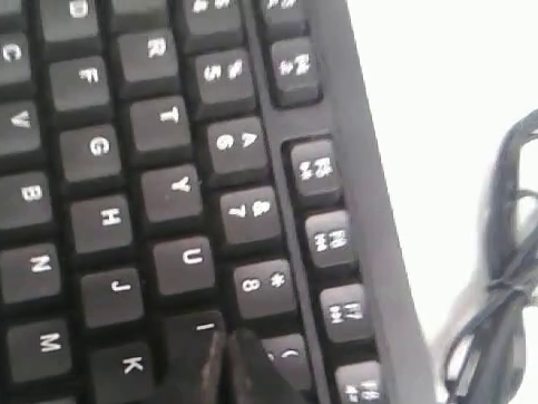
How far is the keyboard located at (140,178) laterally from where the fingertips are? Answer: Maybe 21 mm left.
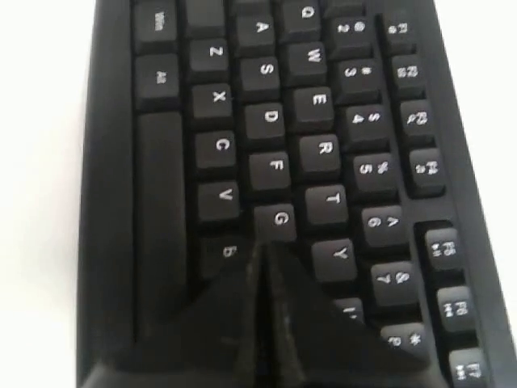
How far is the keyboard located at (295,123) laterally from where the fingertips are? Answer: Maybe 13 mm right.
